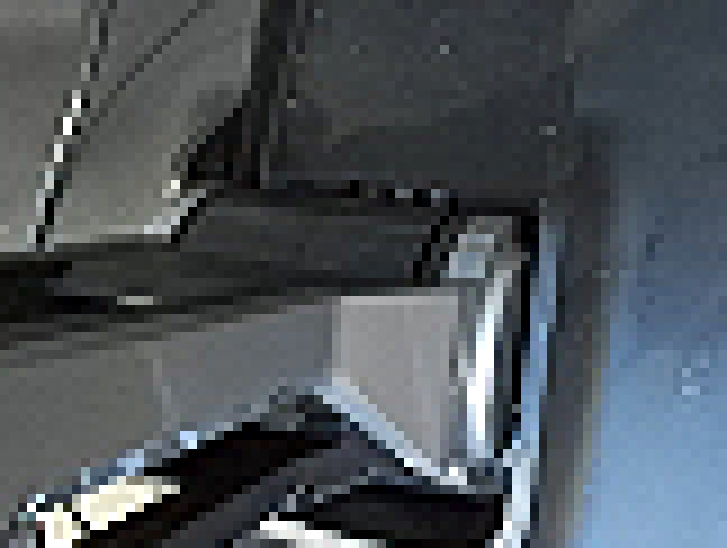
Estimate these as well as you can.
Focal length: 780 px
For this photo, is the surface at column 650, row 282 or the surface at column 58, row 282 closer to the camera? Tell me briefly.
I'd say the surface at column 58, row 282.
Estimate how far the surface at column 58, row 282 lies from the surface at column 417, row 31 in the physical scene. Give it in centimetres. Tell me briefly.
It comes to 27.5cm.
Which is nearer to the camera, would you say: the surface at column 614, row 327 or the surface at column 264, row 462? Tell me briefly.
Closer: the surface at column 264, row 462
Which sits further from the lens, the surface at column 417, row 31 or the surface at column 713, row 318? Tell me briefly.
Farther: the surface at column 417, row 31
From where this photo was taken, how far away is the surface at column 695, row 534? Give it in centimetres. Tell me briefly.
36.3cm.
Measure the surface at column 614, row 327 to the surface at column 695, row 534, straight line. Give it in centimetres. Tell me briefly.
Around 10.3cm, point to point.
